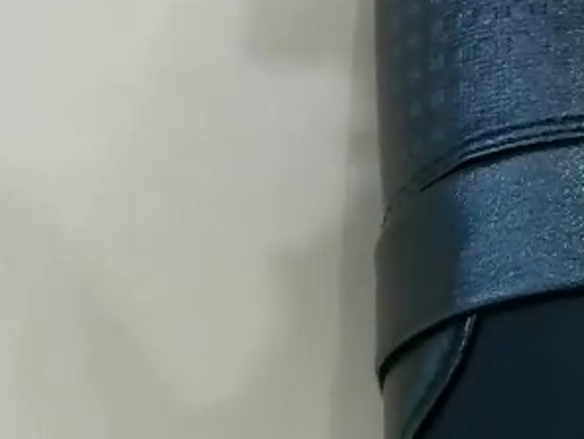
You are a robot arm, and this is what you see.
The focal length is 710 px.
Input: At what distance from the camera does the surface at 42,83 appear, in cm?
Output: 17.3 cm.
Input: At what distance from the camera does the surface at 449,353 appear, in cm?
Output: 9.4 cm.
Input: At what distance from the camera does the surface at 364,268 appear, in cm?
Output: 17.9 cm.
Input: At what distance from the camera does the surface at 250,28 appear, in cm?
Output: 16.7 cm.
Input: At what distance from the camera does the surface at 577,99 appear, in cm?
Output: 9.4 cm.
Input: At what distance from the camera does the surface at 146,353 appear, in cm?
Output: 18.8 cm.
